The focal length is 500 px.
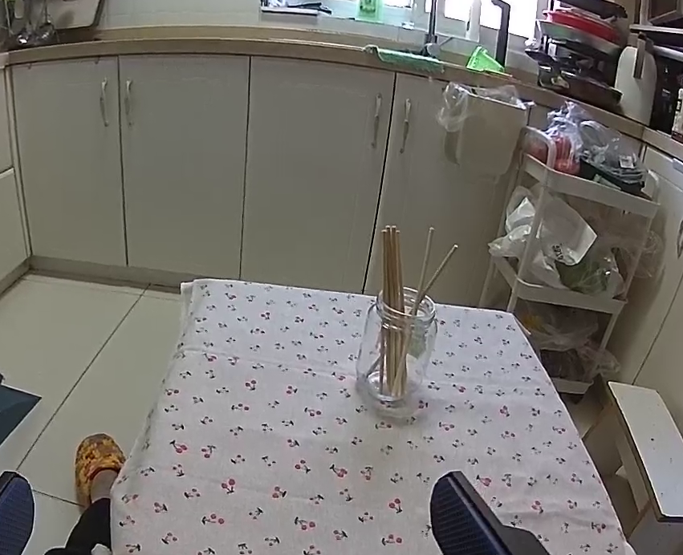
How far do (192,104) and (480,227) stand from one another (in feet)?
2.758

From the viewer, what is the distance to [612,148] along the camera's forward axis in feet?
3.446

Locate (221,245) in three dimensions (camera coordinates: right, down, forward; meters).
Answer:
(-0.348, -0.099, 1.427)

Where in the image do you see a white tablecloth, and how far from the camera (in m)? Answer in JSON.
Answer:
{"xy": [314, 459], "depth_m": 0.466}

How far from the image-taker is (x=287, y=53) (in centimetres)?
116.9

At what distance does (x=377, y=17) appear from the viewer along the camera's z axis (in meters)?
1.606

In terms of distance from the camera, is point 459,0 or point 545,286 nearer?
point 545,286

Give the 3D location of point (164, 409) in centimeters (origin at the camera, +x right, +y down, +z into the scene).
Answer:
(-18.4, 13.8, 48.3)

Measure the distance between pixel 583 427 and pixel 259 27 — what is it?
163.4 centimetres

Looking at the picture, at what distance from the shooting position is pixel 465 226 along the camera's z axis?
1343mm

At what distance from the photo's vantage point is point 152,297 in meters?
1.455

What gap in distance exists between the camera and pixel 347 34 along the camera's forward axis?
1.616m

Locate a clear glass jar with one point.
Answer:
[396, 362]

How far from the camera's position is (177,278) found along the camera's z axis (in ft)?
4.866

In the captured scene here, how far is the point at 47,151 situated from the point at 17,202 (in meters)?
0.211

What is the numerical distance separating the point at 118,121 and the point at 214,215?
1.288ft

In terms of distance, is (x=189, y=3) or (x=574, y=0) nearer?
(x=574, y=0)

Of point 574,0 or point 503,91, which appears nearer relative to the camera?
point 503,91

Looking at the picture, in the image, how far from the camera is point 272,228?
4.590 ft
